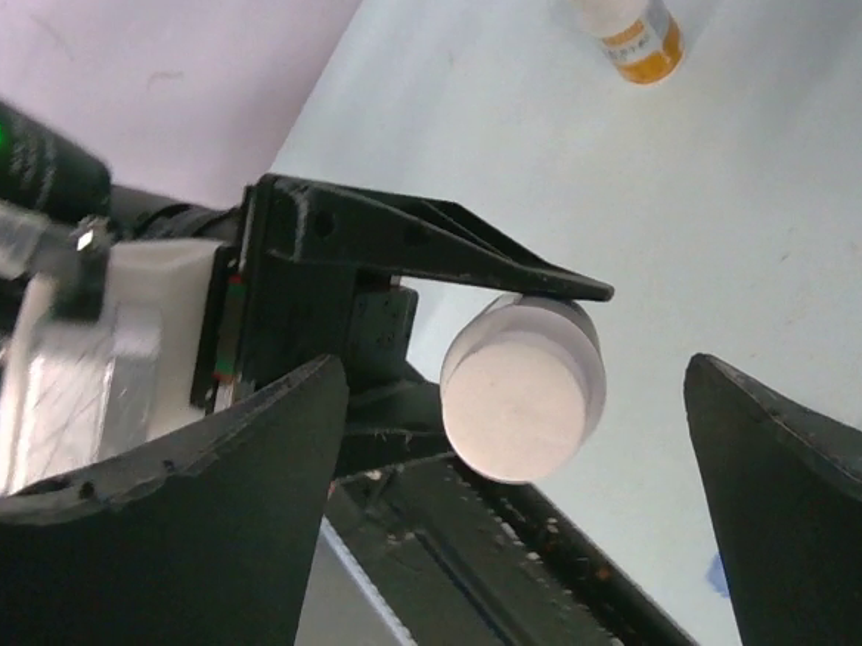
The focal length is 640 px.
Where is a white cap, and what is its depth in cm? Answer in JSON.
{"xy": [523, 387], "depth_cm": 16.7}
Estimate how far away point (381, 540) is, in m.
0.503
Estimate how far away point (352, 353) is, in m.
0.229
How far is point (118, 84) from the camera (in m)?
0.598
